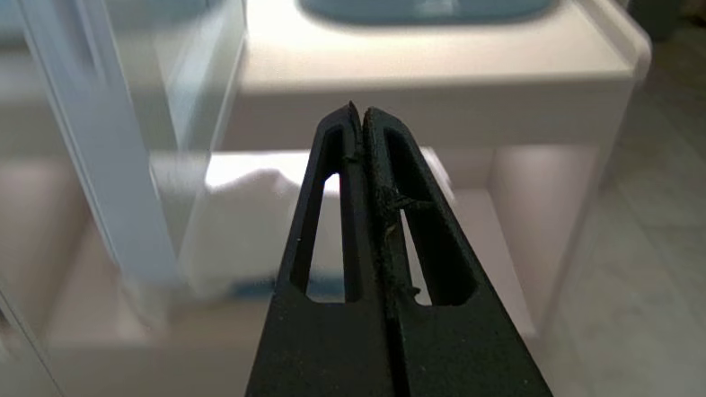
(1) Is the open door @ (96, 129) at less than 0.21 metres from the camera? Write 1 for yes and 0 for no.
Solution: 0
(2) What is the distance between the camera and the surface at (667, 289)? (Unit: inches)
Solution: ~60.4 inches
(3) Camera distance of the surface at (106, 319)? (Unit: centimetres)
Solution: ~97.2 centimetres
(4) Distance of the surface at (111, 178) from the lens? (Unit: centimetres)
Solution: ~32.9 centimetres
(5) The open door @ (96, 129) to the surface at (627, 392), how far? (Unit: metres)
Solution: ~1.369 metres
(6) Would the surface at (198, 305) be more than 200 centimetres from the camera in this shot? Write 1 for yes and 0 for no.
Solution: 0
